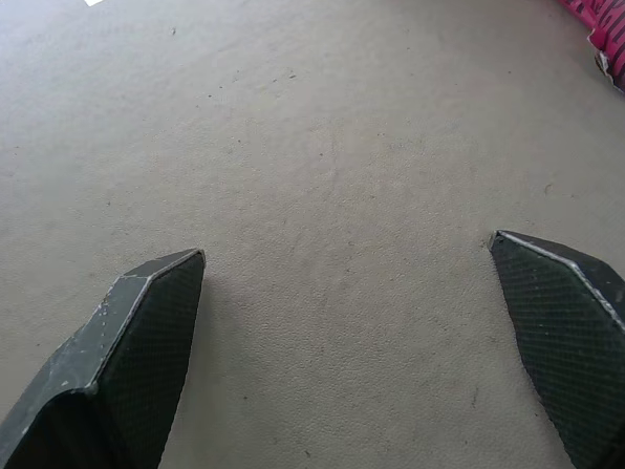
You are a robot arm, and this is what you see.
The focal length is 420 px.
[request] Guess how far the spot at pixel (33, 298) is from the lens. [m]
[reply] 0.102
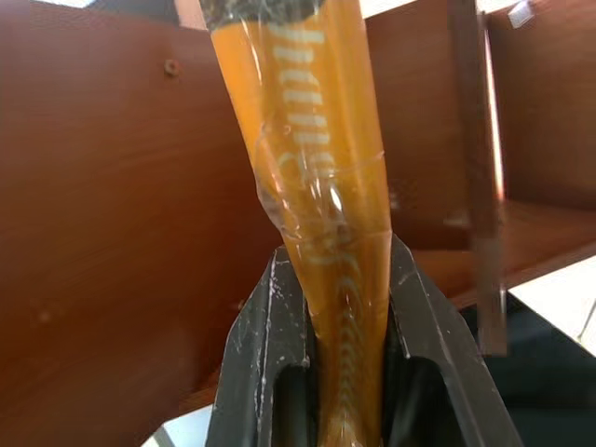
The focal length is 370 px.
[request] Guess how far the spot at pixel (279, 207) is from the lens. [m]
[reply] 0.062
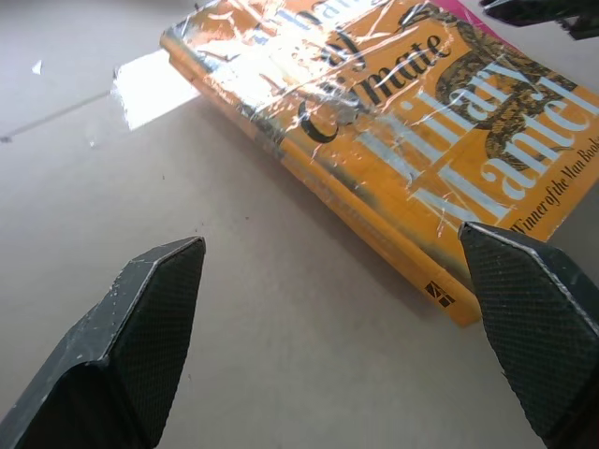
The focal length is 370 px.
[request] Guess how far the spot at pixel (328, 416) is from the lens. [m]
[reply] 0.146
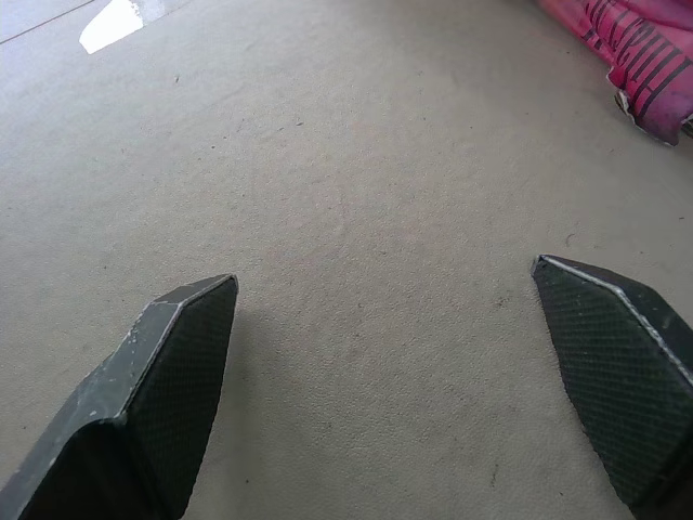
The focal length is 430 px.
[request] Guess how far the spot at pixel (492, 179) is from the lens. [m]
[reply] 0.122
